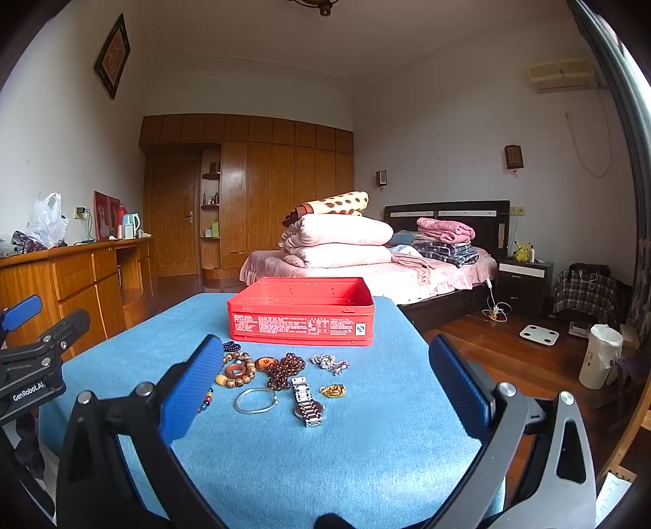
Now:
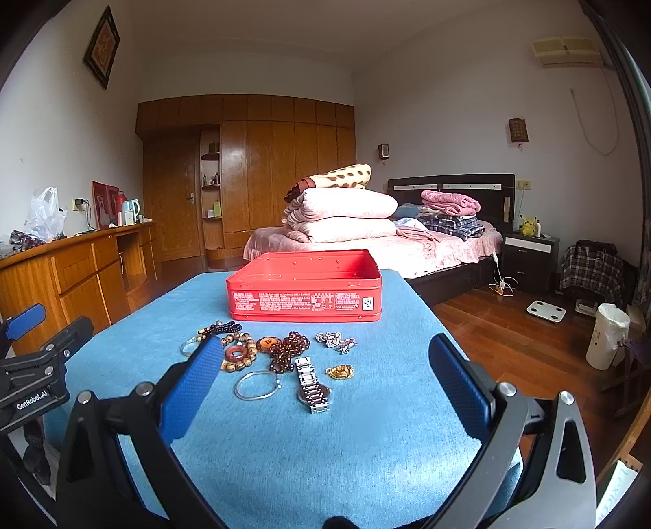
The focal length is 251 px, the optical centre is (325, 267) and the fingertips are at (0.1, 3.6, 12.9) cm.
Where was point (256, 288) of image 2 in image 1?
[256, 311]
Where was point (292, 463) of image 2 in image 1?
[288, 470]
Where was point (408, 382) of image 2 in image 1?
[396, 401]
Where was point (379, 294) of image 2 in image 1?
[372, 320]
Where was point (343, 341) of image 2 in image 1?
[336, 363]
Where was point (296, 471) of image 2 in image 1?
[292, 477]
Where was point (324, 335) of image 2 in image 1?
[318, 357]
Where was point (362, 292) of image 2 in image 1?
[355, 318]
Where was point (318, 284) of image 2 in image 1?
[314, 309]
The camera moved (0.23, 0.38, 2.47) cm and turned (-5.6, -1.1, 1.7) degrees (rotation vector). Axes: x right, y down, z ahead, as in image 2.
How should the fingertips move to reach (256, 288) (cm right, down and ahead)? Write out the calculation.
In image 1: (256, 311)
Lens distortion: small
With the camera's turn undone = (256, 311) rotated by (5.6, 1.1, -1.7) degrees = (263, 288)
Parallax in x = 263 - 256 = 7 px, too small to triangulate
Estimated depth ≈ 37.5 cm
Right of the camera ≈ -10.5 cm
Down from the camera ≈ 3.2 cm
From the fingertips = (right, down, depth) - fingertips = (-10.5, 3.2, 37.5) - (0.1, 3.6, 12.9) = (-10.6, -0.4, 24.6) cm
Is that point where the fingertips would close? no
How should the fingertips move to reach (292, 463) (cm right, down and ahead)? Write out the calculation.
In image 1: (288, 470)
Lens distortion: too large to triangulate
Estimated depth ≈ 14.4 cm
Right of the camera ≈ -2.5 cm
Down from the camera ≈ 14.7 cm
From the fingertips = (right, down, depth) - fingertips = (-2.5, 14.7, 14.4) - (0.1, 3.6, 12.9) = (-2.6, 11.1, 1.5) cm
Is that point where the fingertips would close? no
